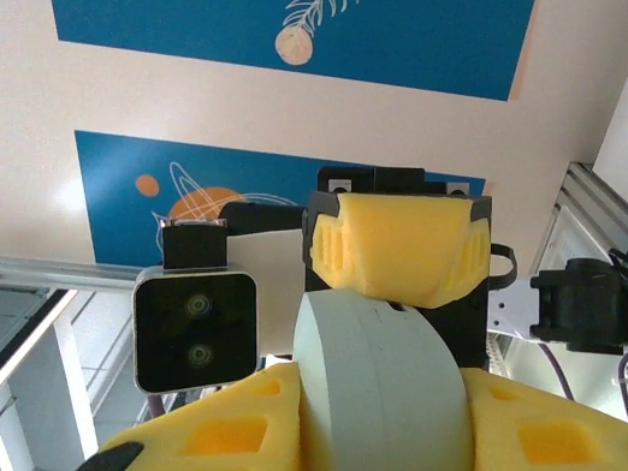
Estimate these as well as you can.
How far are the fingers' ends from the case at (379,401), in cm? 2.1 centimeters
